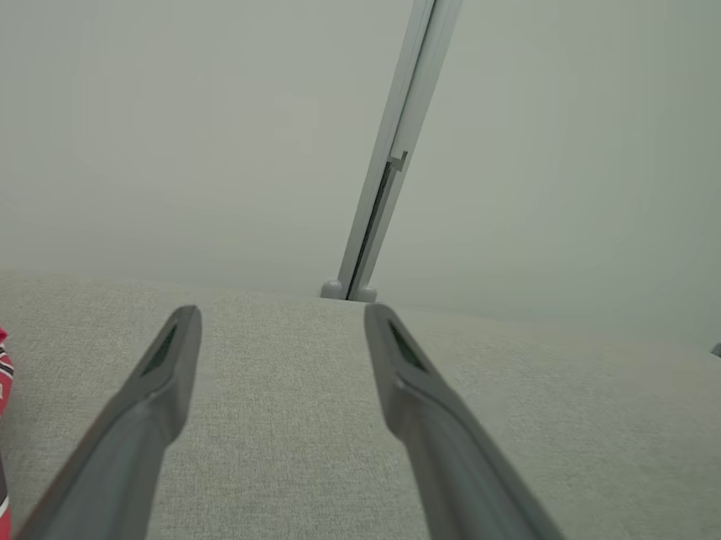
**Which one is farther, camera-wise: the spot at pixel (505, 277) or the spot at pixel (139, 246)?**
The spot at pixel (505, 277)

**For the log: distance between the spot at pixel (259, 376) and the spot at pixel (224, 201)?**
18.3 in

**please estimate depth for the spot at pixel (259, 376)**
12.2 in

**Judging by depth only, is the spot at pixel (505, 156) nearer to the viewer than the spot at pixel (642, 454)? Answer yes or no.**
No

**Does the spot at pixel (224, 201) or the spot at pixel (426, 322) sit farther from the camera?**
The spot at pixel (224, 201)

